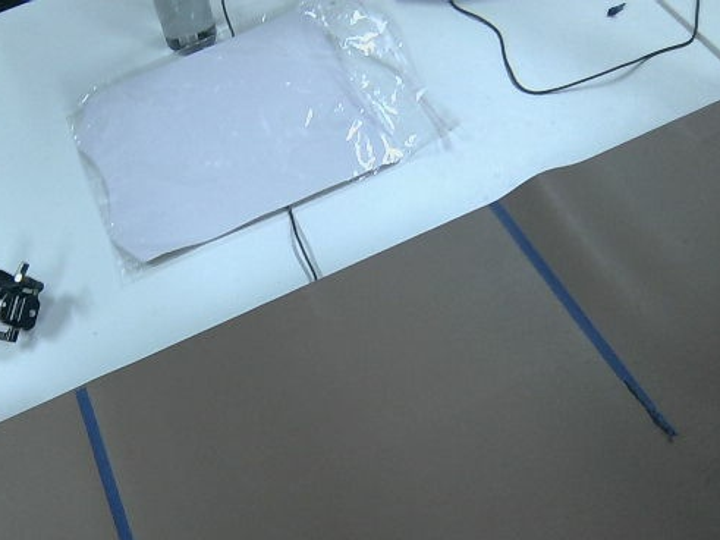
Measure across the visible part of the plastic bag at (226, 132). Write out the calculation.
Physical size ≈ 42.0 cm
Edges: (97, 186), (407, 57)
Size in the image = √((407 - 97)² + (186 - 57)²) = 336 px
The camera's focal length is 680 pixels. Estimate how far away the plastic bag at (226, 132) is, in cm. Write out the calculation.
Distance from the camera = focal length × physical size / size in the image = 680 × 42.0 / 336 = 85.0 cm
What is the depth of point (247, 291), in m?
0.732
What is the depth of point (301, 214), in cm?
77.1
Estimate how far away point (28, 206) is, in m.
0.811
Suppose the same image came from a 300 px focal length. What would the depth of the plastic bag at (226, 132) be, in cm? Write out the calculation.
Distance from the camera = focal length × physical size / size in the image = 300 × 42.0 / 336 = 37.5 cm
